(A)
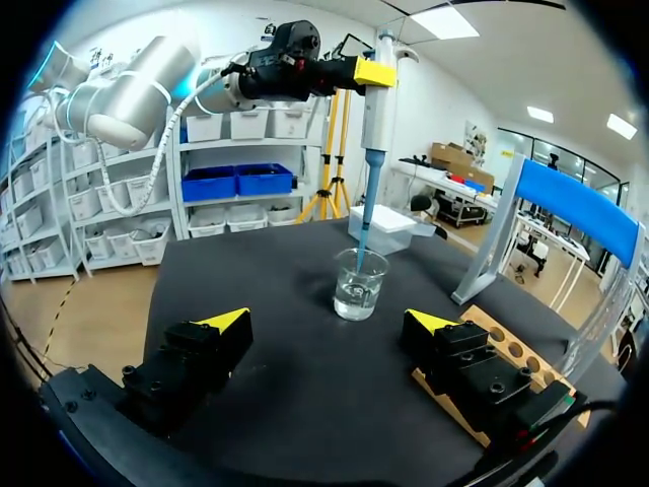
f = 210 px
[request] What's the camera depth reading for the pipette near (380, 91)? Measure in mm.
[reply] About 170 mm.
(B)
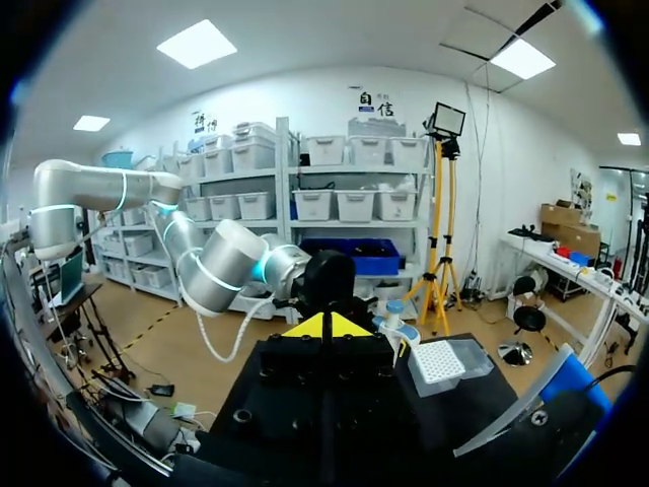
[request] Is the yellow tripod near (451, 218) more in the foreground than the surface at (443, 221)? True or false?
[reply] True.
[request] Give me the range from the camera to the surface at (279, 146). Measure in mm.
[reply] About 1541 mm.
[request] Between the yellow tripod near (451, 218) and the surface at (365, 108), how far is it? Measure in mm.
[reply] About 1375 mm.
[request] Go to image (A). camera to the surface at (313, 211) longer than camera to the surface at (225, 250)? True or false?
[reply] True.
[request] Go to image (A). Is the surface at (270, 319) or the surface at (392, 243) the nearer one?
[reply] The surface at (270, 319).
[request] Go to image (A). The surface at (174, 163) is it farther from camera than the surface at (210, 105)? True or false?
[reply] True.
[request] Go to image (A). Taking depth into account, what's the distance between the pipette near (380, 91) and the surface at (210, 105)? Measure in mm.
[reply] About 245 mm.
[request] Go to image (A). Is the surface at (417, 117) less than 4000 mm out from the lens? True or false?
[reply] True.
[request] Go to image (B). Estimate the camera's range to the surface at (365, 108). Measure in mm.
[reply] About 1892 mm.
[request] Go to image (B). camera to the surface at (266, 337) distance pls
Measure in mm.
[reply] About 1639 mm.
